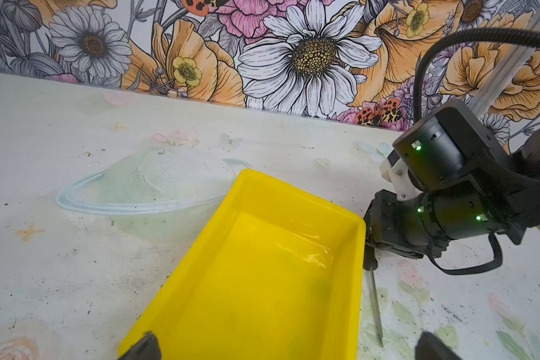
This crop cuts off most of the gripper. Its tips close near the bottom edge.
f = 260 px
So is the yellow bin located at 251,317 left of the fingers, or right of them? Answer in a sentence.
To grasp the yellow bin located at 251,317, the jaws have to slide left.
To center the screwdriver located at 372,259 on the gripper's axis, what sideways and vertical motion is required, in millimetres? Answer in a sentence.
In the gripper frame, pointing the fingers straight at the screwdriver located at 372,259 calls for a shift of 128 millimetres right and 160 millimetres down.
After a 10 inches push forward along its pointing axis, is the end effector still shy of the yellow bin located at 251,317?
No.
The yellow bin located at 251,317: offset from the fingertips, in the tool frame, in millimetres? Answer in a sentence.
The hand-frame displacement from the fingertips to the yellow bin located at 251,317 is 42 millimetres left, 153 millimetres down and 149 millimetres forward.
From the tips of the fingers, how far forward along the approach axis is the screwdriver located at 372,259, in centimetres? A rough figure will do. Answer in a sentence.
Projected onto the approach axis, the distance from the fingertips to the screwdriver located at 372,259 comes to 25 centimetres.
